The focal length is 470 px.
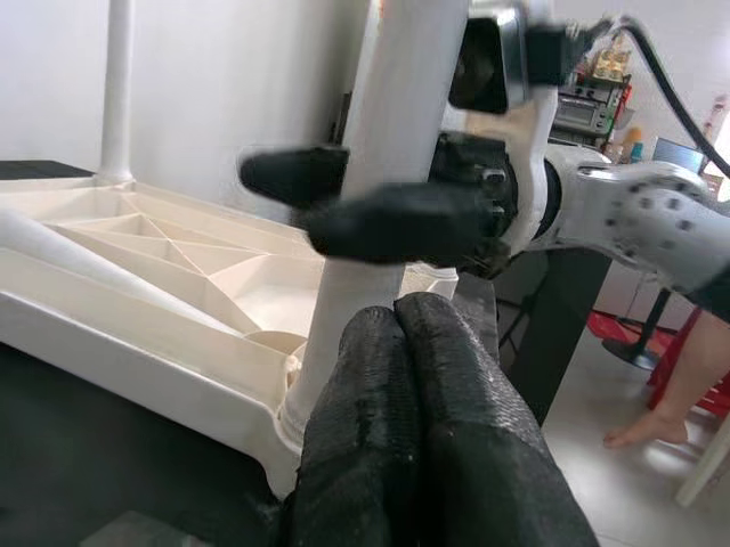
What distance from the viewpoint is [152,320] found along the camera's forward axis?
256 millimetres

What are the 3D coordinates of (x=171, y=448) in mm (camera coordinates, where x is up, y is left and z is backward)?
(-92, 104, -241)

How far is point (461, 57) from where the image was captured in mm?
193

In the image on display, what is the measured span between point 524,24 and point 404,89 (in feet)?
0.187

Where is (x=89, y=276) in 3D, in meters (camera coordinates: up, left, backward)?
(-0.002, 0.180, -0.295)

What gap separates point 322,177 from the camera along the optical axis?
0.701 feet

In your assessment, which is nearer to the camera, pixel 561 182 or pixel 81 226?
pixel 561 182

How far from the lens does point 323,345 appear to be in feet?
0.663

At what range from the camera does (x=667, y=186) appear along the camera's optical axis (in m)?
0.250

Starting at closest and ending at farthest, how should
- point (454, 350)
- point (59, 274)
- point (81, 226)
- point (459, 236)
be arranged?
point (454, 350) < point (459, 236) < point (59, 274) < point (81, 226)

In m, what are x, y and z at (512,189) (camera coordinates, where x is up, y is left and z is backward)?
(0.040, -0.069, -0.224)

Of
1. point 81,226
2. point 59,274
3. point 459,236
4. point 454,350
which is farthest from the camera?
point 81,226

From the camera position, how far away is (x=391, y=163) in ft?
0.615

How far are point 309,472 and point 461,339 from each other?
3.0 cm

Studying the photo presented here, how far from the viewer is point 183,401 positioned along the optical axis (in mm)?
244

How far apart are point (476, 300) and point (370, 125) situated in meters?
0.411

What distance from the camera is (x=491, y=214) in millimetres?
200

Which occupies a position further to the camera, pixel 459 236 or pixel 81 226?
pixel 81 226

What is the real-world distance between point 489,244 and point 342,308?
0.232 ft

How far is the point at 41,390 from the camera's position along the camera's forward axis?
0.263m

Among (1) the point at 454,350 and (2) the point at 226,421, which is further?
(2) the point at 226,421

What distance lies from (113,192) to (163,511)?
446mm
